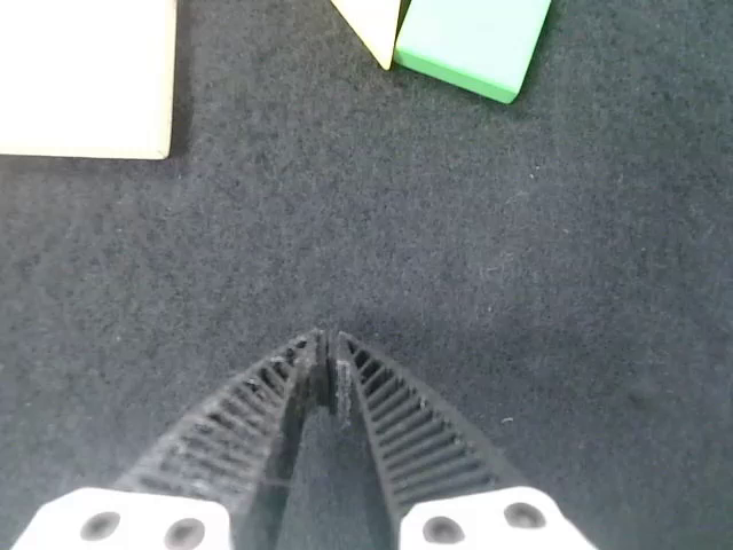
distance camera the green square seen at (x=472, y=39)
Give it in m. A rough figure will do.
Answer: The green square seen at (x=472, y=39) sits about 0.15 m away.
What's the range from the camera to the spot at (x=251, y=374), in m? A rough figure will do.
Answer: I'd estimate 0.11 m.
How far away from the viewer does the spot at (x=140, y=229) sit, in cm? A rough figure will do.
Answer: Depth: 15 cm.
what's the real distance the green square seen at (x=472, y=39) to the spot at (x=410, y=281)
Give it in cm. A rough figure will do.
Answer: Straight line: 7 cm.
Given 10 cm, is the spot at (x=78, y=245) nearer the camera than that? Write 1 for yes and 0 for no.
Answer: 0
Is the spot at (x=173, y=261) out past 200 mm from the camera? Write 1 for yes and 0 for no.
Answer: 0
